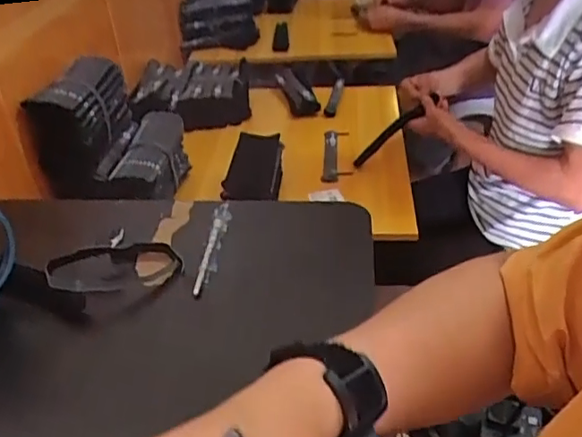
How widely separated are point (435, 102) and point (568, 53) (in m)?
0.255

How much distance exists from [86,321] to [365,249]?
11.46 inches

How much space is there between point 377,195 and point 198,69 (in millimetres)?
450

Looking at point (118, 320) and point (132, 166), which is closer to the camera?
point (118, 320)

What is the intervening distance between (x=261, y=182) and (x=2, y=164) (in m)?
0.495

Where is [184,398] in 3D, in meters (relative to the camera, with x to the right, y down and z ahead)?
(-0.102, 0.174, 0.544)

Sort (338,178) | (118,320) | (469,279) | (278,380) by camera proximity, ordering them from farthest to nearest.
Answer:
(338,178) > (118,320) > (469,279) > (278,380)

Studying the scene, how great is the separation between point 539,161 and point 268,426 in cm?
78.5

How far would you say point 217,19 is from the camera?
1307mm

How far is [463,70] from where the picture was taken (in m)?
1.085

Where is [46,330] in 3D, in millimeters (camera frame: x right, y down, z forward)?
(-216, 99, 497)

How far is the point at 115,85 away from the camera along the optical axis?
0.894 metres

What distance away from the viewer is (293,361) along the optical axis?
0.939 feet

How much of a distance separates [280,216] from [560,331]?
317mm

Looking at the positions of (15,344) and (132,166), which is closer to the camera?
(15,344)

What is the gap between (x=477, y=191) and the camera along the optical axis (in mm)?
1028

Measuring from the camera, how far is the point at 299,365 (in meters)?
0.283

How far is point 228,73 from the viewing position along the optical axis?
1.174 m

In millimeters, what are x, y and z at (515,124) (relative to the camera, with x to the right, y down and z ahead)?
(374, -157, 938)

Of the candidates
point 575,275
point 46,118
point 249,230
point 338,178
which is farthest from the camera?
point 338,178

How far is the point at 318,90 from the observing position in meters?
1.315

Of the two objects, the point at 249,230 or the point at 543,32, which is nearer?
the point at 249,230

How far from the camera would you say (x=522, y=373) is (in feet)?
1.130
